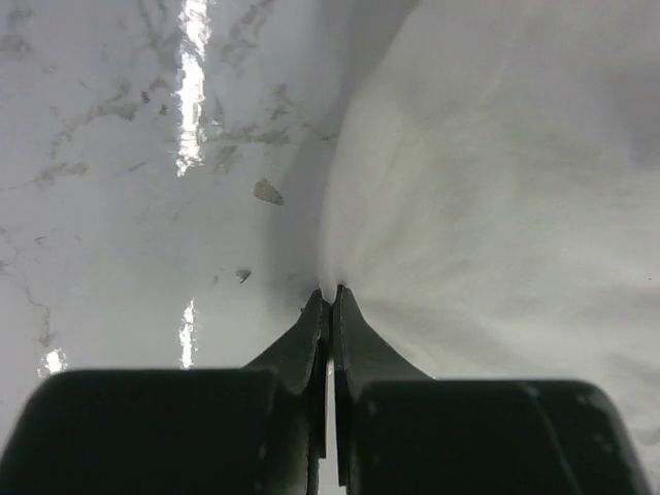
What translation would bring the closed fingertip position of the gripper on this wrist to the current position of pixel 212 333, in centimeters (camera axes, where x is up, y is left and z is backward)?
(-1.5, 4.7, -1.0)

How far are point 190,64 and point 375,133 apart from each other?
0.055 meters

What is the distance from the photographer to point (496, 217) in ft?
0.458

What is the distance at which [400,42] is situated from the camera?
109mm

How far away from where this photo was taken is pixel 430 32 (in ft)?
0.353

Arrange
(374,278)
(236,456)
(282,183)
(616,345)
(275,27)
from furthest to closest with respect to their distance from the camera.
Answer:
(616,345)
(374,278)
(282,183)
(275,27)
(236,456)

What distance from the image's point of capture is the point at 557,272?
153mm

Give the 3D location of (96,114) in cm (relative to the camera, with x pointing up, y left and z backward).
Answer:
(3.7, 6.7, -11.1)

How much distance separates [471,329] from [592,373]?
0.065 meters

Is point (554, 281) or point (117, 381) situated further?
point (554, 281)

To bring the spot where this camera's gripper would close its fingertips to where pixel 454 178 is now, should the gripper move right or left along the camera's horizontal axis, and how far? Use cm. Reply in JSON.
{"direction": "right", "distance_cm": 4.0}

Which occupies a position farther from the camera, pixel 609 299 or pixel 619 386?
pixel 619 386

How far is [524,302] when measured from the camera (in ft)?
0.521

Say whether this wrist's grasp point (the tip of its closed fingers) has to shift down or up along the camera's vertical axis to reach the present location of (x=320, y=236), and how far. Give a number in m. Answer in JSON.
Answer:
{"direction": "up", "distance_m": 0.023}

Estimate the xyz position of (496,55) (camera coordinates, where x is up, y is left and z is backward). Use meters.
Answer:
(0.054, -0.045, -0.111)

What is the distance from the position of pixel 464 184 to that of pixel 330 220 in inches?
1.80

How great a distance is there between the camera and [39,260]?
134 mm

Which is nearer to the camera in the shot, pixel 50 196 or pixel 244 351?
pixel 50 196

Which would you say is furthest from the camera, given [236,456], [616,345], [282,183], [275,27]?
[616,345]

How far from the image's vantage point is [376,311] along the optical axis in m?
0.157

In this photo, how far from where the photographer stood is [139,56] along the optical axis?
104mm

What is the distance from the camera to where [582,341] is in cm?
16.9

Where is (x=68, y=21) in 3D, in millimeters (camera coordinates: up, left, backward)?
(56, 66, -99)

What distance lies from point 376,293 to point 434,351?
0.134ft

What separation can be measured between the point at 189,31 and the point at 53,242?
0.082 metres

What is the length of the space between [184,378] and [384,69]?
0.103 meters

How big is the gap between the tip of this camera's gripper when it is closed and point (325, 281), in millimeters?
7
